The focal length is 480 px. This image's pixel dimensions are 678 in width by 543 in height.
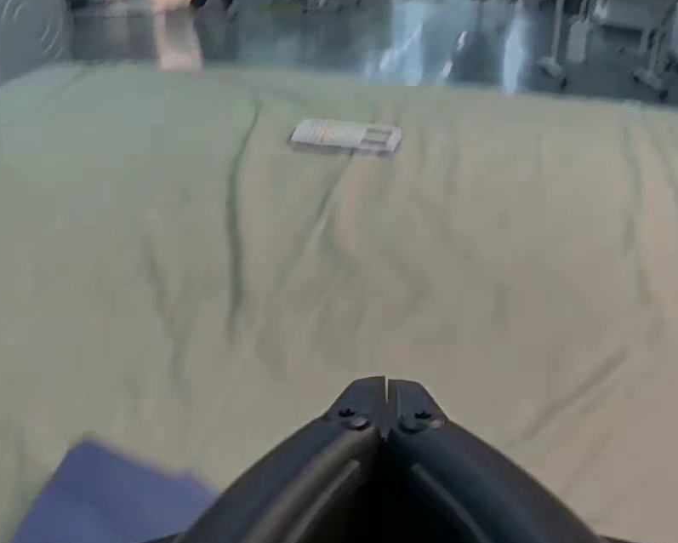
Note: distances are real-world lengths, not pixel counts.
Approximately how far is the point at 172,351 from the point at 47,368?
106 millimetres

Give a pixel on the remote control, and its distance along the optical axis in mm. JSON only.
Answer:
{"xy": [346, 134], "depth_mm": 709}

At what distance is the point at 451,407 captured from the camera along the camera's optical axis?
1.082ft

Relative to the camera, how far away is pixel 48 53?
7.722ft

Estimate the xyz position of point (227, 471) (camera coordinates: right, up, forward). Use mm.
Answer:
(-71, -128, 290)

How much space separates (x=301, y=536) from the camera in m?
0.067

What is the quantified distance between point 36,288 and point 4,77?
254.7 centimetres

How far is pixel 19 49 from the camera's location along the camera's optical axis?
7.116 ft

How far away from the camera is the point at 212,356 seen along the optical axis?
1.209 ft

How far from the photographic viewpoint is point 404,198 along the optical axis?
0.563m

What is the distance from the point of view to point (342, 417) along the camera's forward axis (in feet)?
0.305

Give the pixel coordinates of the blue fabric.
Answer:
[112, 500]

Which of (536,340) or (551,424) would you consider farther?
(536,340)

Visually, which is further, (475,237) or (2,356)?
(475,237)

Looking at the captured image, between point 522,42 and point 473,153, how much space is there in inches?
153.26

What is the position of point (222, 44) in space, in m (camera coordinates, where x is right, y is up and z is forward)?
(-1.025, 1.876, 3.725)

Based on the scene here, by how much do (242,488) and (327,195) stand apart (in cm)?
51.2

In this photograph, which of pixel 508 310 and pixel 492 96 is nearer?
pixel 508 310

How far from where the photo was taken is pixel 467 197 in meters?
0.567
